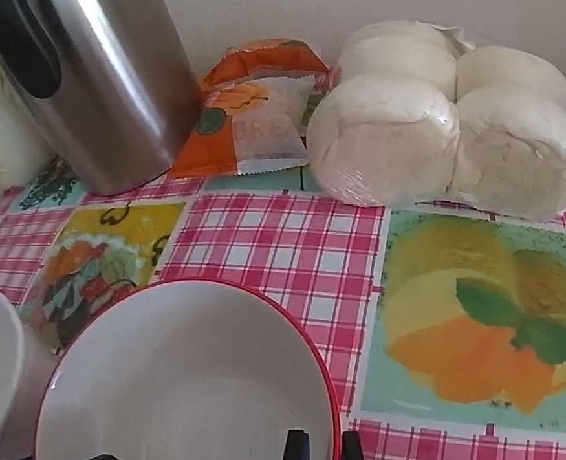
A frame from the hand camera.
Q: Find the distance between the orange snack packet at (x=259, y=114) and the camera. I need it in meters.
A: 0.240 m
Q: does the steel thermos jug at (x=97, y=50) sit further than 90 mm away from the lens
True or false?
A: true
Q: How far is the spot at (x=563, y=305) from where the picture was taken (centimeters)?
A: 15.6 cm
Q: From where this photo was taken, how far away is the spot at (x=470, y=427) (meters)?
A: 0.134 m
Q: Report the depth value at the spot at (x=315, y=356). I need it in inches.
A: 4.4 in
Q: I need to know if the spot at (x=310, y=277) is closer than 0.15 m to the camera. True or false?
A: false
